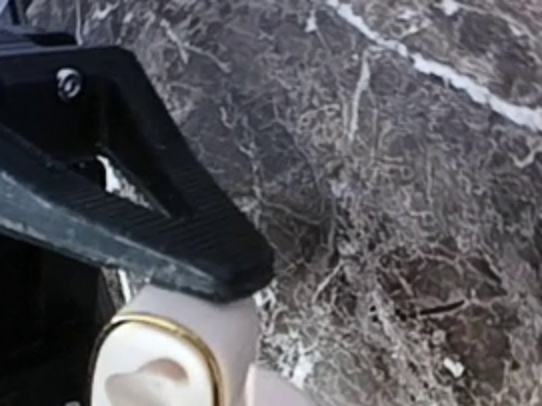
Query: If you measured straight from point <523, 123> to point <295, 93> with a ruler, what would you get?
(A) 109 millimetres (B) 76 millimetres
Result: (A) 109 millimetres
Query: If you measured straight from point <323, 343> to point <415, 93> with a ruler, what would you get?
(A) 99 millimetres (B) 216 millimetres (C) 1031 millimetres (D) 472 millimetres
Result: (A) 99 millimetres
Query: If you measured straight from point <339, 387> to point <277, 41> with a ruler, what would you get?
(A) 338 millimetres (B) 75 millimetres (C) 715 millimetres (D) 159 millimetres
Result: (D) 159 millimetres
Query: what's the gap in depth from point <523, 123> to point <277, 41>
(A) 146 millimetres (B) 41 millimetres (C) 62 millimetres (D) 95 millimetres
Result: (D) 95 millimetres
